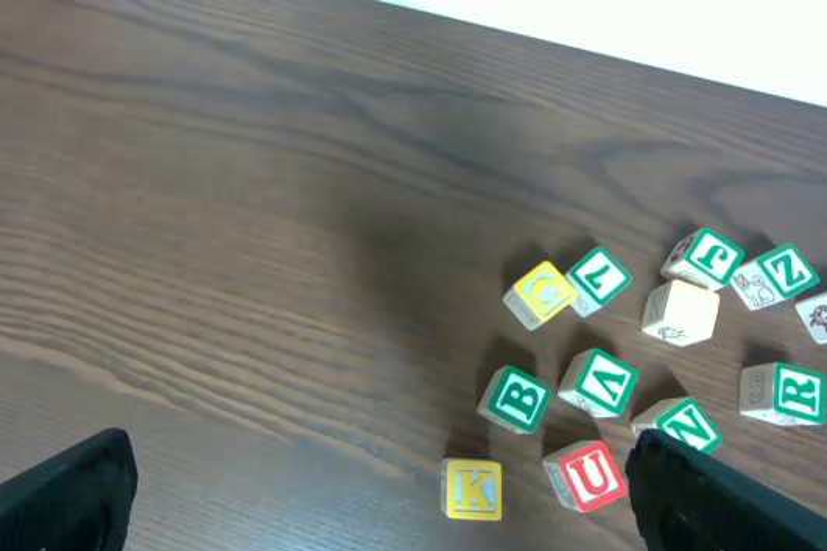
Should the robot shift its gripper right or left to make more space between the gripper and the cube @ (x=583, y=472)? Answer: left
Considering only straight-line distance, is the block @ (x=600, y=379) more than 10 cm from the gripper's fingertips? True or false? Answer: True
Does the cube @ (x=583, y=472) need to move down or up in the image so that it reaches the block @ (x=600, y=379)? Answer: up
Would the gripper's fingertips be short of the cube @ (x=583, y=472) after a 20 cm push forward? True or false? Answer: False
